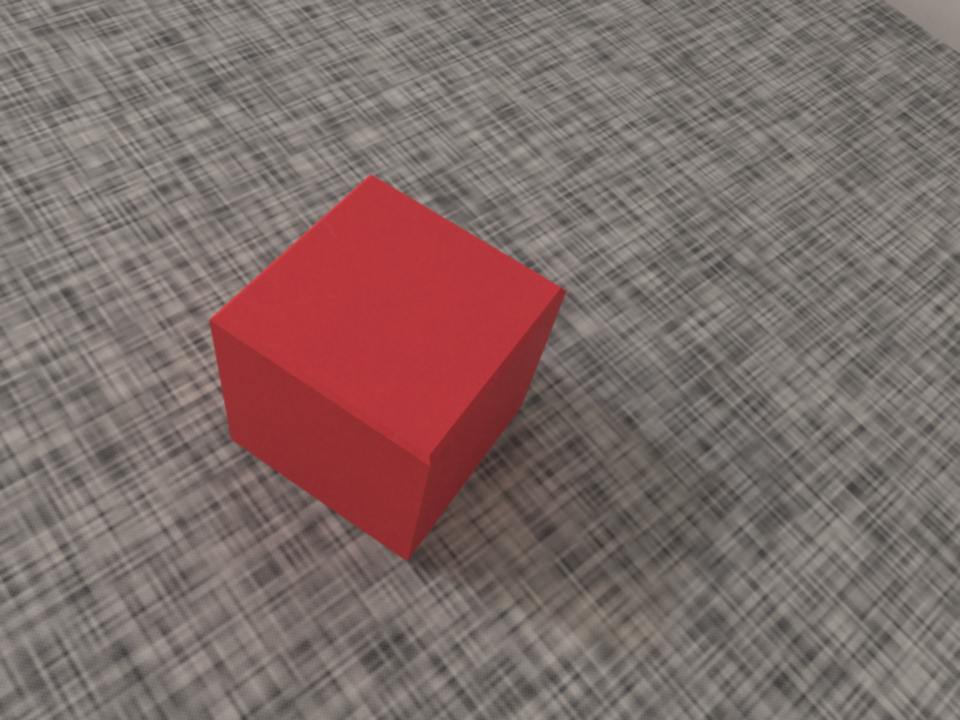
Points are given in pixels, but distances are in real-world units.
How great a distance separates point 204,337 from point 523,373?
9.7cm

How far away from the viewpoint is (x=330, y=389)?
178 millimetres

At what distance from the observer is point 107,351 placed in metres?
0.240

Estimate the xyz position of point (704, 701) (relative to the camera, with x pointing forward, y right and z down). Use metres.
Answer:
(0.213, 0.056, 0.085)

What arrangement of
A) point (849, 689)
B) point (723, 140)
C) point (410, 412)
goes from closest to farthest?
point (410, 412) < point (849, 689) < point (723, 140)

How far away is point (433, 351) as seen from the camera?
187 mm

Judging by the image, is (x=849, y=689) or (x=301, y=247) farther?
(x=849, y=689)

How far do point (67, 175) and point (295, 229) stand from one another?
0.074 m

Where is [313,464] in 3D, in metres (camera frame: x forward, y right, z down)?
(0.209, -0.041, 0.026)

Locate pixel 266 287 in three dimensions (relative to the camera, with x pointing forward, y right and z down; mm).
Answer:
(189, -48, -16)

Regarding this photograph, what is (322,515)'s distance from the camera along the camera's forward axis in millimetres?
224

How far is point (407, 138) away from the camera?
0.306m

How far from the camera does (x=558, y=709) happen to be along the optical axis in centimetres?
20.6

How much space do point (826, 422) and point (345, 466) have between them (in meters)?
0.155

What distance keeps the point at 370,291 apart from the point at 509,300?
0.105 feet

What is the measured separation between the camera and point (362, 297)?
19.2 cm

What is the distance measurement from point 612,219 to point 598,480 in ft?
0.337

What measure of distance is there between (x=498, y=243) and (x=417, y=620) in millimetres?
129

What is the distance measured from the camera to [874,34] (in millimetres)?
391

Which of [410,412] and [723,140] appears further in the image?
[723,140]

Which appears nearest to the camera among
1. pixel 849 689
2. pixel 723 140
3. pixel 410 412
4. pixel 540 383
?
pixel 410 412

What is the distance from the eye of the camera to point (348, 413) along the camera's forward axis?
177mm
